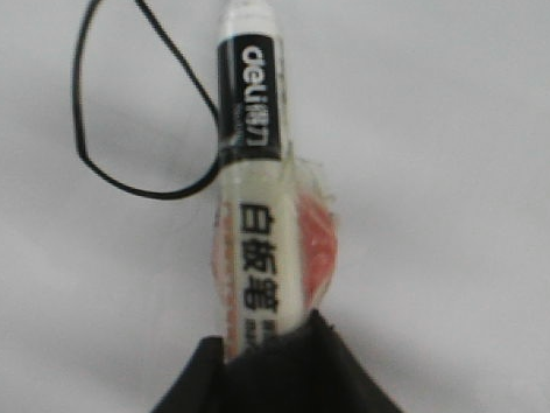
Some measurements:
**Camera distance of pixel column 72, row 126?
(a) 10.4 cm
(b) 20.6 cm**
(b)

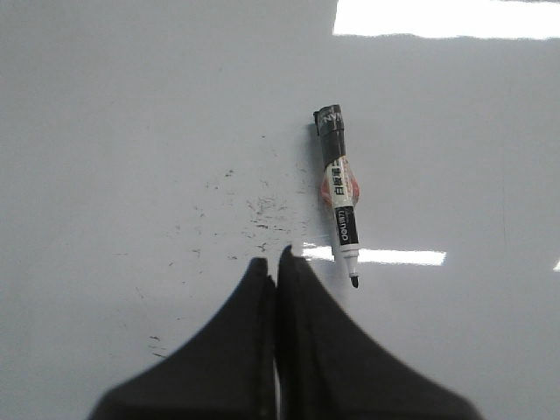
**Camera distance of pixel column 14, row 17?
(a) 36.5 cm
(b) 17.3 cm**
(a)

